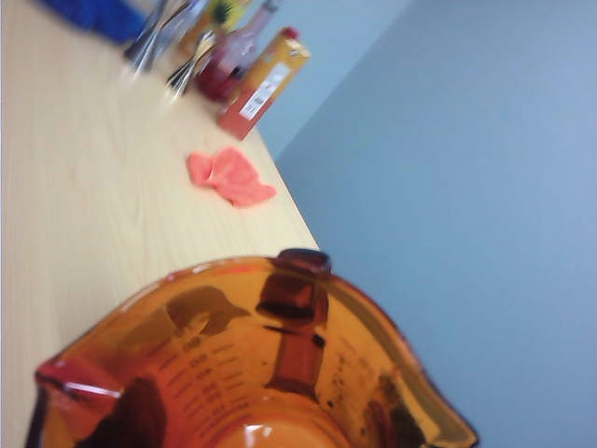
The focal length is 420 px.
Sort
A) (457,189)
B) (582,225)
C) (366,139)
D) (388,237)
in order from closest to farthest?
(582,225)
(457,189)
(388,237)
(366,139)

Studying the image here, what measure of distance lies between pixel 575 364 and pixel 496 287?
1.116 feet

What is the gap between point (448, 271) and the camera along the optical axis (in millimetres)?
1715

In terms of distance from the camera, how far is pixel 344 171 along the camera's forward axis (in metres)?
2.268

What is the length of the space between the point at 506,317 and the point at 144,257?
140.3cm

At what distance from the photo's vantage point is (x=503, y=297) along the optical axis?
1552 millimetres

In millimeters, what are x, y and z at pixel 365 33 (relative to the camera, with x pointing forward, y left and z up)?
(2319, -333, 1031)

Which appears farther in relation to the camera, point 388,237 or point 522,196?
point 388,237

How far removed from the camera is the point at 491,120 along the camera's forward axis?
1.734 meters

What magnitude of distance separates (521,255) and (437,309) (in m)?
0.388

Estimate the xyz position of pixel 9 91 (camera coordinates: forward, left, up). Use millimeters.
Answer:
(559, 388, 173)

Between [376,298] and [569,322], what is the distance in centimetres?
76.4

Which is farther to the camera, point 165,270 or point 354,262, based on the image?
point 354,262

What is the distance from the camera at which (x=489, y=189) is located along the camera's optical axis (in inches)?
65.57

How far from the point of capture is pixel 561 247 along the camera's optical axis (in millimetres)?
1447

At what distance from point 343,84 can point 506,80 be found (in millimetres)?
956

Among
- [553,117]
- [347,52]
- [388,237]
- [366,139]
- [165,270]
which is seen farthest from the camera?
[347,52]

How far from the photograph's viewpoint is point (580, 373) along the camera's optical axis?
1.355 meters

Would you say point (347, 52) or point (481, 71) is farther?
point (347, 52)

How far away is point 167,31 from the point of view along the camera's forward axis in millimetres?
846

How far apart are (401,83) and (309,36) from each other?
536 millimetres

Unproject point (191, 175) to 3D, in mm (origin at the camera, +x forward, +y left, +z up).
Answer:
(711, 188, 80)

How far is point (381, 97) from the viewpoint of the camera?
7.259ft
